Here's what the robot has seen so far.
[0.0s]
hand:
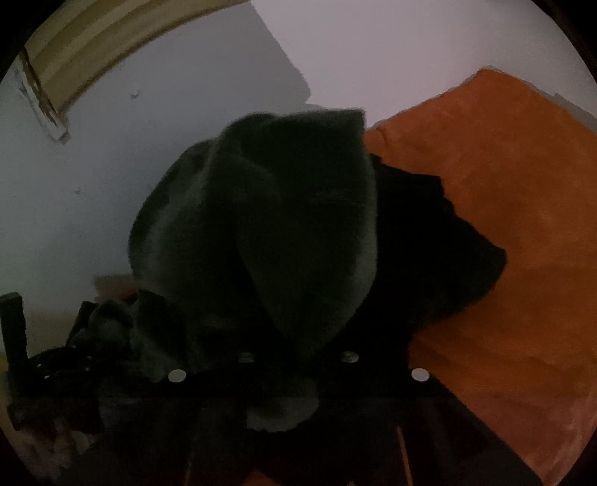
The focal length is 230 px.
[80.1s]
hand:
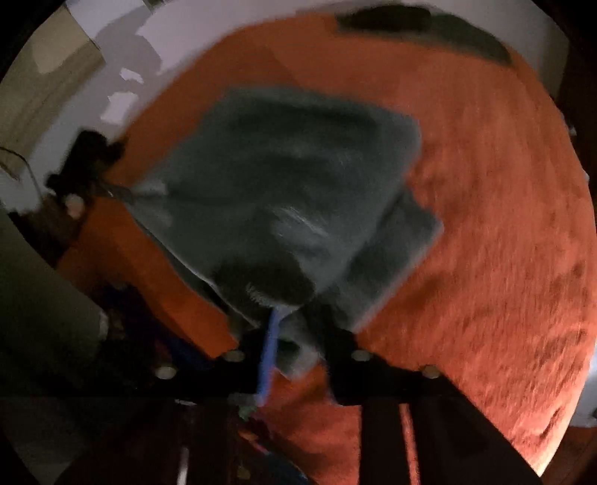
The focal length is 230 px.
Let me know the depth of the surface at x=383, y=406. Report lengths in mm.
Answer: 51
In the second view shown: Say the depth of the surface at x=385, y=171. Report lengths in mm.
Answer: 180
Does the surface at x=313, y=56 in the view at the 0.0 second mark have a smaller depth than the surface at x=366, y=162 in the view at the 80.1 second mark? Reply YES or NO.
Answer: NO
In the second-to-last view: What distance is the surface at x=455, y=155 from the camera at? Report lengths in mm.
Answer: 331
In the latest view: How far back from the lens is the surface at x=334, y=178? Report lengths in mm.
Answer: 179
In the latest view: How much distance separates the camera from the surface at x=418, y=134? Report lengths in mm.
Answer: 172
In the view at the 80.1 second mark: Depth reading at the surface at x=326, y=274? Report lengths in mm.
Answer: 174
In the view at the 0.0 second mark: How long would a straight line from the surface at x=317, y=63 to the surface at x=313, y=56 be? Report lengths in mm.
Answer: 15
